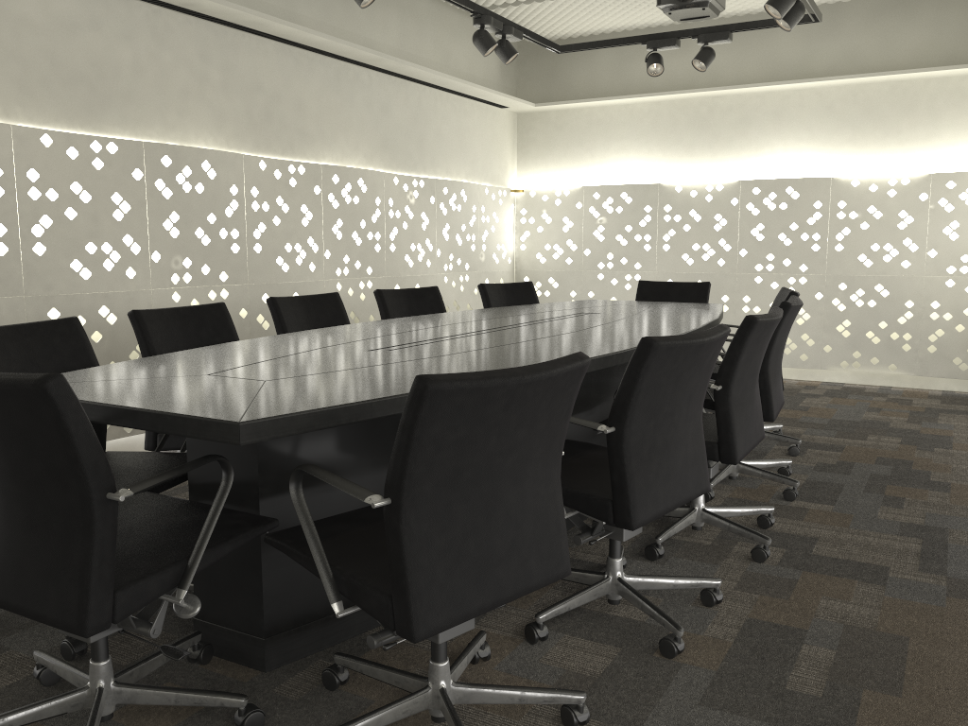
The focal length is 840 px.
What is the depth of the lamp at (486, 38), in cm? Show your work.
Opposite edges: (487, 15), (485, 57)
Actual size ≈ 20.7 cm
Apparent size = sqrt((487 - 485)^2 + (57 - 15)^2) = 42 px
Distance = focal length * actual size / apparent size = 840 * 20.7 / 42 = 414.0 cm
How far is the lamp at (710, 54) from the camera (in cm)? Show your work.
Opposite edges: (729, 31), (695, 69)
Actual size ≈ 27.3 cm
Apparent size = sqrt((729 - 695)^2 + (69 - 31)^2) = 51 px
Distance = focal length * actual size / apparent size = 840 * 27.3 / 51 = 449.6 cm
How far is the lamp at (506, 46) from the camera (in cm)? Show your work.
Opposite edges: (515, 29), (504, 63)
Actual size ≈ 18.5 cm
Apparent size = sqrt((515 - 504)^2 + (63 - 29)^2) = 36 px
Distance = focal length * actual size / apparent size = 840 * 18.5 / 36 = 431.7 cm
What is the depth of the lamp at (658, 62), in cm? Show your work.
Opposite edges: (659, 39), (659, 76)
Actual size ≈ 20.1 cm
Apparent size = 76 - 39 = 37 px
Distance = focal length * actual size / apparent size = 840 * 20.1 / 37 = 456.3 cm
